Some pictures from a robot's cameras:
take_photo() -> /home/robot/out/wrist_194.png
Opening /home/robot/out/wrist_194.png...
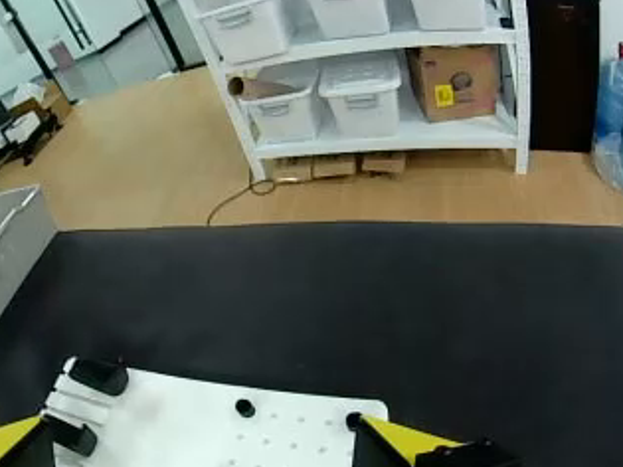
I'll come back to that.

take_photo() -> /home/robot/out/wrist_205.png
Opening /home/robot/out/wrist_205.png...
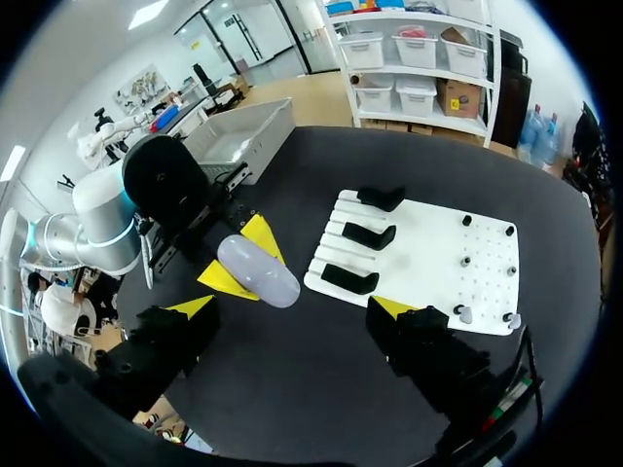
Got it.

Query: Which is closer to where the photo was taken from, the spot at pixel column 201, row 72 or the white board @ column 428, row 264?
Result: the white board @ column 428, row 264
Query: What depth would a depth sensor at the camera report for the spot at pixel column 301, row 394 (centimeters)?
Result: 19 centimeters
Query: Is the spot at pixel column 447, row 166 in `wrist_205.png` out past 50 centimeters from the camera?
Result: no
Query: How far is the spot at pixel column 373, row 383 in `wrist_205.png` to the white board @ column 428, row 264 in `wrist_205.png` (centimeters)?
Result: 16 centimeters
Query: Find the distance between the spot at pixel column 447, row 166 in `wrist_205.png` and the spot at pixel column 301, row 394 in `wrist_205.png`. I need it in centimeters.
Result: 40 centimeters
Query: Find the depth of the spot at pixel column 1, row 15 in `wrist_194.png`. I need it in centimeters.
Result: 307 centimeters
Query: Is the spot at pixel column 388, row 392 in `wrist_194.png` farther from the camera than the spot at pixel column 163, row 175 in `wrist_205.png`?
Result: yes
